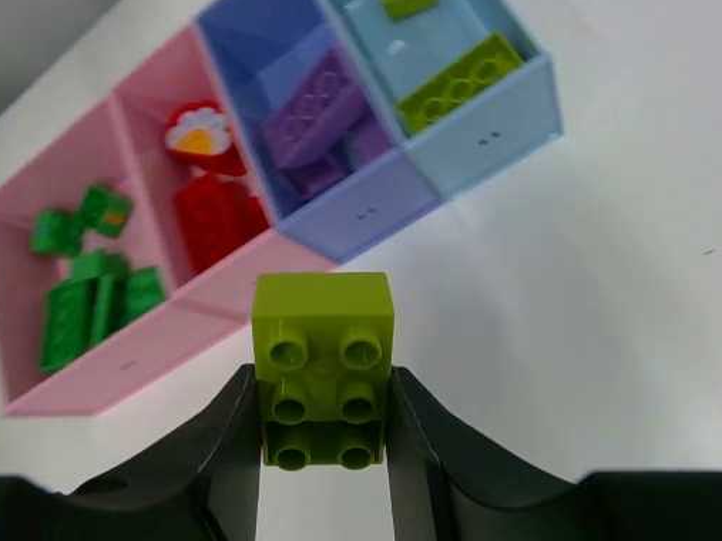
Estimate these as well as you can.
closer one (the spot at pixel [480, 415], the containers seen at [140, 369]): The spot at pixel [480, 415]
shallower of the spot at pixel [282, 168] and the spot at pixel [80, 180]: The spot at pixel [282, 168]
the spot at pixel [323, 379] z-depth: 12.7 cm
